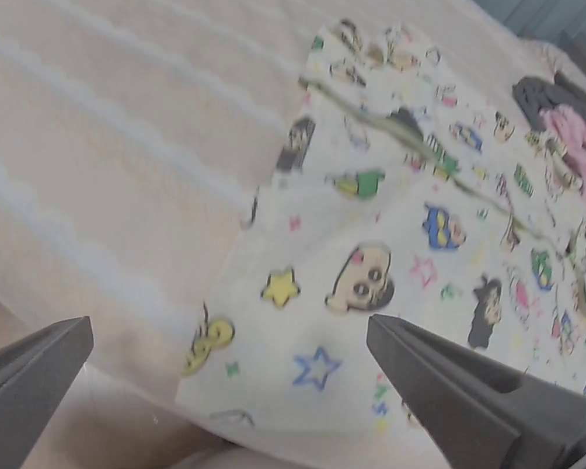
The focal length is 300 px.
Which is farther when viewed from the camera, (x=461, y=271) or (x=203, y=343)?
(x=461, y=271)

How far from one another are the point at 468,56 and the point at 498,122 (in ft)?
0.773

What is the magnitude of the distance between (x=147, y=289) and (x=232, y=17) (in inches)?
10.68

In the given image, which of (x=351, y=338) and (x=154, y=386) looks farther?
(x=351, y=338)

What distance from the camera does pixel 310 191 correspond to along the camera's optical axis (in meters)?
0.196

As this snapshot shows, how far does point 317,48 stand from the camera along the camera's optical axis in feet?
0.924

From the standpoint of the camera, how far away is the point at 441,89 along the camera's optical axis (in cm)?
35.5

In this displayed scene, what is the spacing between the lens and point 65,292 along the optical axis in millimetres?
128

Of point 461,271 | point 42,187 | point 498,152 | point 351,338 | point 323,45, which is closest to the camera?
point 42,187

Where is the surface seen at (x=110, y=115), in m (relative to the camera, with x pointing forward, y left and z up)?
(0.158, 0.114, 0.073)

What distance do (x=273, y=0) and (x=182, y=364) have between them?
377 mm

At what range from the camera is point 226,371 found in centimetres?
14.7

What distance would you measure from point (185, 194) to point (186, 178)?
11 millimetres

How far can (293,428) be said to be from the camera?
0.160 meters

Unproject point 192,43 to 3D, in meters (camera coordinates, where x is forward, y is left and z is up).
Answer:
(0.214, 0.081, 0.162)

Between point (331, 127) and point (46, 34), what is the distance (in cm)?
24.7

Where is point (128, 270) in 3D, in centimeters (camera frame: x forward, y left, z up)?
(13.9, 8.2, -2.1)

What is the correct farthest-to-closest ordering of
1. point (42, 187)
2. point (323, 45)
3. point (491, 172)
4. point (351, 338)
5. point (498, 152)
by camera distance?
1. point (498, 152)
2. point (491, 172)
3. point (323, 45)
4. point (351, 338)
5. point (42, 187)

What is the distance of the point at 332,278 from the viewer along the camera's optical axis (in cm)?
17.9

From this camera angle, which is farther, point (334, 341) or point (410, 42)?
point (410, 42)

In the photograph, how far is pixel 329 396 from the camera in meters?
0.164

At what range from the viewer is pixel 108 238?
5.45 inches

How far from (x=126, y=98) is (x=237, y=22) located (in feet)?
0.524
